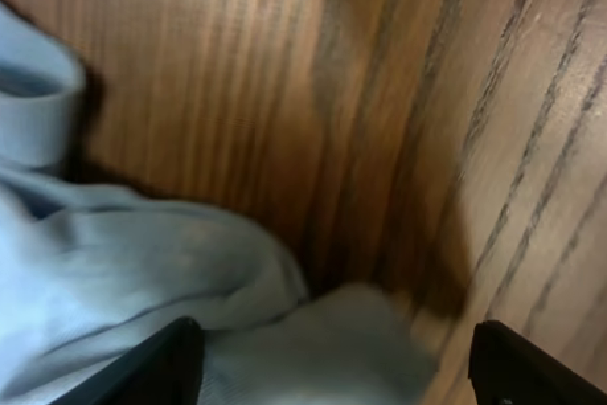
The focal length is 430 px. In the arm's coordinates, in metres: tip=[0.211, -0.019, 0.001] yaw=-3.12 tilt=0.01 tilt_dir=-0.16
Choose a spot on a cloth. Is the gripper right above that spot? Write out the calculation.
Cloth: pixel (65, 265)
Going straight down, the gripper lands at: (335, 334)
Gap right in the picture ≈ -0.058 m
Gap up in the picture ≈ 0.017 m
Picture right, in the arm's axes = (cos(yaw), sin(yaw)) = (cos(-3.12), sin(-3.12)) = (-1.000, -0.022)
Picture up, in the arm's axes = (-sin(yaw), cos(yaw)) = (0.022, -1.000)
Move = gap right × picture right + gap up × picture up = -0.058 × (-1.000, -0.022) + 0.017 × (0.022, -1.000) = (0.058, -0.016) m
Goal = tip + move = (0.211, -0.019) + (0.058, -0.016) = (0.269, -0.035) m
Length of the move = √(0.058² + (-0.016)²) = 0.060 m
Lined up (within 0.02 m)? 0.060 ≥ 0.02, so no
